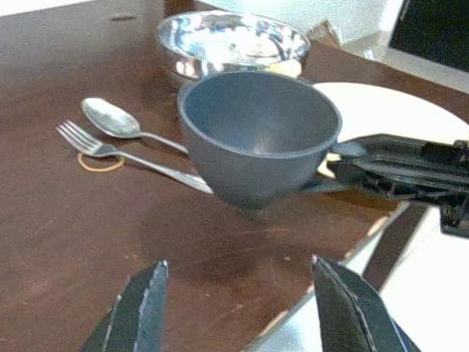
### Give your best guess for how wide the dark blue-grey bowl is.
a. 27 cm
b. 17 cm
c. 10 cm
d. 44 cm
c

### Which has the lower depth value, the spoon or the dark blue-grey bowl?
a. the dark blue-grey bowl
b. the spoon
a

